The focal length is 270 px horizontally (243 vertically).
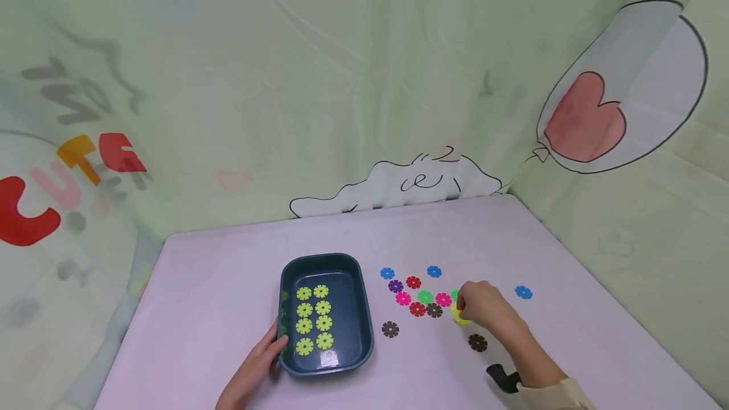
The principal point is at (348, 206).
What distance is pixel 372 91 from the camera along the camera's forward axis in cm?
49.2

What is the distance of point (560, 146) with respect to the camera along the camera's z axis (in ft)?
2.210

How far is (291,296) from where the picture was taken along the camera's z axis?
0.576 meters

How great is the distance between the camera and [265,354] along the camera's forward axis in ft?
1.428

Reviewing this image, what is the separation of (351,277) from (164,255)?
0.461m

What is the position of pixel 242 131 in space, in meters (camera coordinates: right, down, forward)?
(-0.200, -0.157, 0.516)

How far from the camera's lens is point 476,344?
0.509 metres

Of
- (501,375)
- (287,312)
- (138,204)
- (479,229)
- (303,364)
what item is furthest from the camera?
(479,229)

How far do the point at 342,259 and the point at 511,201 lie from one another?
0.562 meters

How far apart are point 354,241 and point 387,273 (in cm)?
12.2

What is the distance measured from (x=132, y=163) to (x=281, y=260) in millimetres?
381

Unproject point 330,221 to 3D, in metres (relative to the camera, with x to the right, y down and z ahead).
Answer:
(-0.048, 0.047, 0.762)

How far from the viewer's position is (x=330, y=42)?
0.419m

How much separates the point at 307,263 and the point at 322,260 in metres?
0.035

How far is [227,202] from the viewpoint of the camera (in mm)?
685

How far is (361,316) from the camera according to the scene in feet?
1.796

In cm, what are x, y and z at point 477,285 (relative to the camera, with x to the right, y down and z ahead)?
(21.4, 14.5, 44.8)

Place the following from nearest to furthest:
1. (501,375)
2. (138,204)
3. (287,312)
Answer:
1. (501,375)
2. (287,312)
3. (138,204)

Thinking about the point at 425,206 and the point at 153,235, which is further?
the point at 425,206

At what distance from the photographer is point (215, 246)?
68.2 centimetres

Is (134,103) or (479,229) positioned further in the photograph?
(479,229)

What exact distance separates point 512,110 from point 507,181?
10.09 inches

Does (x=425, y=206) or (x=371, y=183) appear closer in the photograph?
(x=371, y=183)
